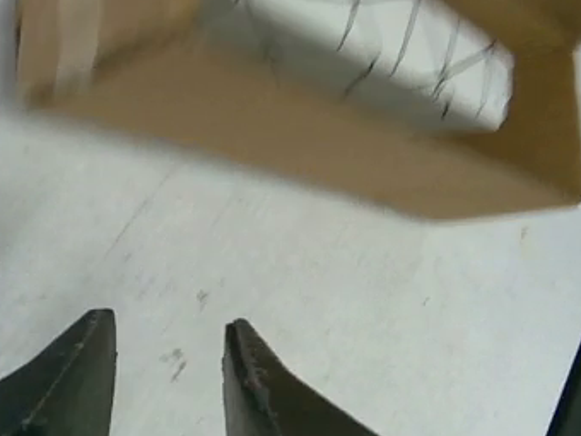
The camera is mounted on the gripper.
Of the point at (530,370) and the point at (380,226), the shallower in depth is the point at (380,226).
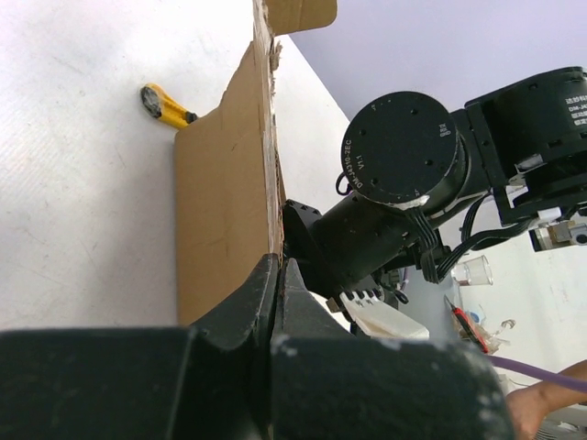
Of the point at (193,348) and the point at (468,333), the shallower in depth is the point at (193,348).
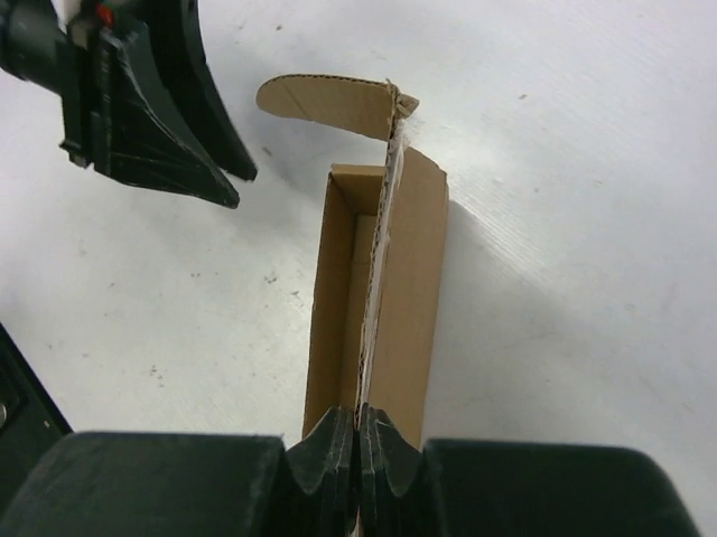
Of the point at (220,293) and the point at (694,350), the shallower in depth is the point at (694,350).
